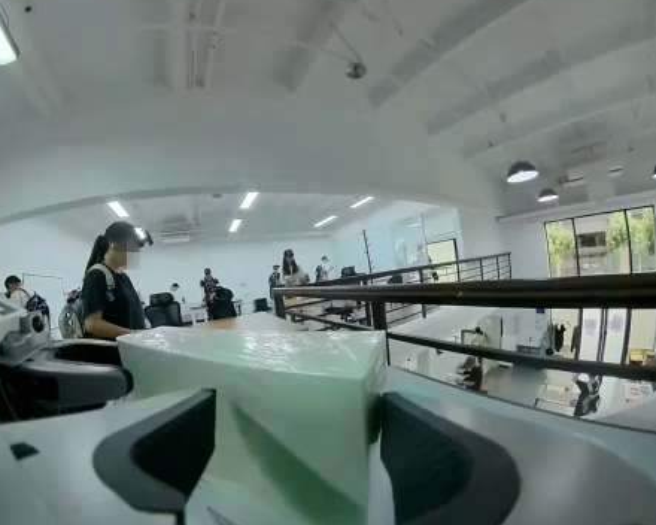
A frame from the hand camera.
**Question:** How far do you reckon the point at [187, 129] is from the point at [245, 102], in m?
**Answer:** ~0.81 metres

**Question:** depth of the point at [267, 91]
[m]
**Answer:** ~2.46 metres

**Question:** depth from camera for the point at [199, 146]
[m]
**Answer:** ~1.99 metres

